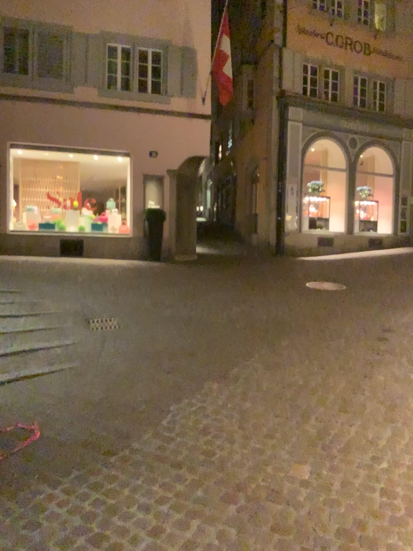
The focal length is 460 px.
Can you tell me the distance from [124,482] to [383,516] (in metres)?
1.39

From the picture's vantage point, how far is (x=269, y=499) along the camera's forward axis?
8.11ft

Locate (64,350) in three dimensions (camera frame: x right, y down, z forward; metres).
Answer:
(-1.45, 0.83, 4.74)

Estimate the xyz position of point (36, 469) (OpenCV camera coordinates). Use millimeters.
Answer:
(-1010, 1192, 2760)

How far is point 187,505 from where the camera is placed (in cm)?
244

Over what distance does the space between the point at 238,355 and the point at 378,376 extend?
4.45ft

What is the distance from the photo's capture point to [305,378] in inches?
163

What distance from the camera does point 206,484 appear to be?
2615 mm

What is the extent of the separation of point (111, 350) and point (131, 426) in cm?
159

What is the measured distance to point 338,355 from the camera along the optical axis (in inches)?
185

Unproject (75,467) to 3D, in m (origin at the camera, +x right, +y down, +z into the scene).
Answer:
(-0.78, 1.19, 2.78)

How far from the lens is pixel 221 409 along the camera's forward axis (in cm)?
357

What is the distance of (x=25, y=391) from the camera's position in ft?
12.4

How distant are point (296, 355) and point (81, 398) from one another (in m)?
2.19

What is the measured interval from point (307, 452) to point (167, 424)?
100 cm

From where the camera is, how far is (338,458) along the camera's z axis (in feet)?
9.34

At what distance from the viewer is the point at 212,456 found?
9.51 feet
